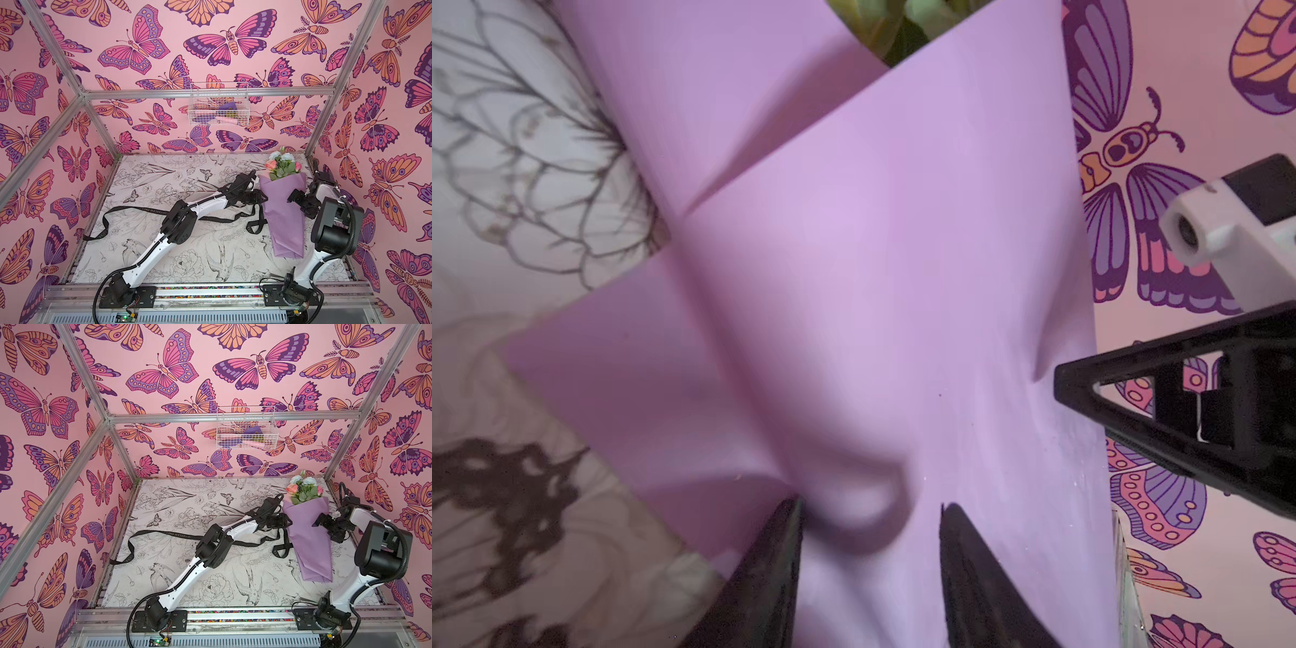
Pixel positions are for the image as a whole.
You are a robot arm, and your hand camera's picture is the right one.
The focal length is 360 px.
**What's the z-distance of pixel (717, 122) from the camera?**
about 75 millimetres

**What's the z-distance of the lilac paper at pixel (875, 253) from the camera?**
about 87 millimetres

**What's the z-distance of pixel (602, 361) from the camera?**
about 71 millimetres

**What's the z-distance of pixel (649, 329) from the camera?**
about 77 millimetres

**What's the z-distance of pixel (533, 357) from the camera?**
about 64 millimetres

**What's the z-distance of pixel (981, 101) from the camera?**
about 113 millimetres

